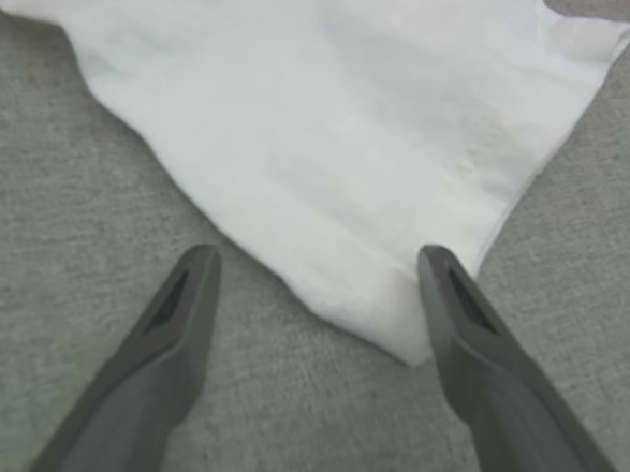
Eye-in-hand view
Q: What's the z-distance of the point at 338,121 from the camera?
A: Close to 12.4 centimetres.
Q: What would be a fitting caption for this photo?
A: A robot gripper reaches toward a white cloth on a grey surface.
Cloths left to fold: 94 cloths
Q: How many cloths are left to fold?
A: 94 cloths
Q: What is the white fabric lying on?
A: The white fabric is lying on a grey, textured surface.
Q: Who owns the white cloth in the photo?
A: The photo can't show who owns the white cloth.
